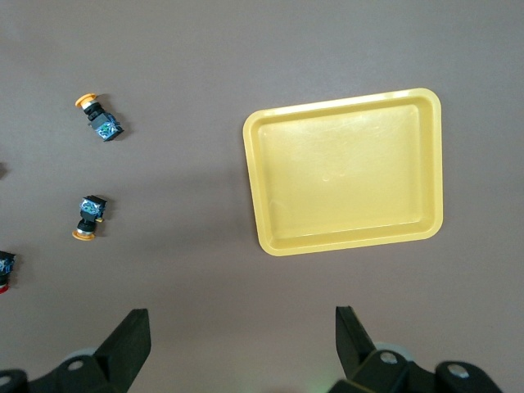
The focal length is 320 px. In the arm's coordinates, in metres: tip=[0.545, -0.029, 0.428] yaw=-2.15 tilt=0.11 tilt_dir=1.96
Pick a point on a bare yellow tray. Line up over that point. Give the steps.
Bare yellow tray: at (253, 187)
Going straight down, the gripper lands at: (269, 183)
Gap right in the image ~ -0.028 m
Gap up in the image ~ -0.005 m
Image right, in the arm's axes = (cos(yaw), sin(yaw)) = (cos(-2.15), sin(-2.15)) = (-0.547, -0.837)
Image up, in the arm's axes = (-sin(yaw), cos(yaw)) = (0.837, -0.547)
Move = gap right * image right + gap up * image up = -0.028 * (-0.547, -0.837) + (-0.005) * (0.837, -0.547) = (0.011, 0.026) m
Goal = tip + move = (0.545, -0.029) + (0.011, 0.026) = (0.556, -0.003) m
Length of the move = sqrt(0.011**2 + 0.026**2) = 0.028 m
Lined up to begin with (within 0.02 m)? 0.028 >= 0.02, so no
